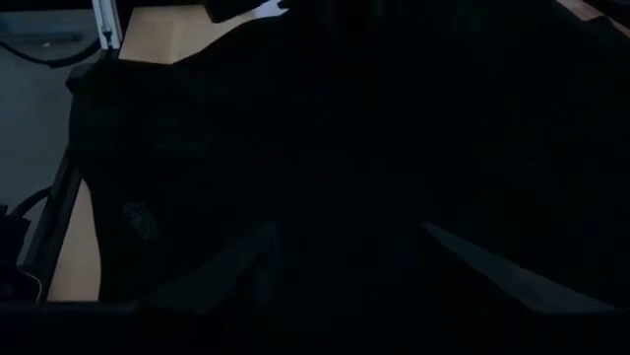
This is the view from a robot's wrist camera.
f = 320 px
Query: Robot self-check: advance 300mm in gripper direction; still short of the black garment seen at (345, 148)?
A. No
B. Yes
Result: A
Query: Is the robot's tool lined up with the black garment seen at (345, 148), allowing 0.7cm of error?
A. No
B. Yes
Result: A
